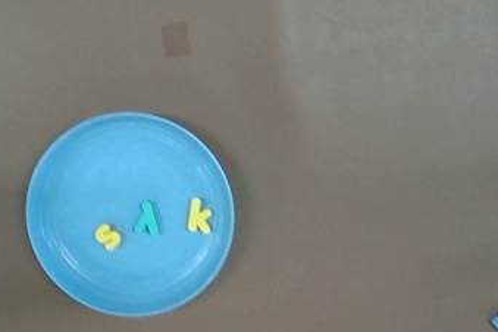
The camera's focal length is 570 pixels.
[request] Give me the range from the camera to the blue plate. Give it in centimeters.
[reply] 54.8 centimetres
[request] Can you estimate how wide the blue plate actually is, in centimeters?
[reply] 19.7 centimetres
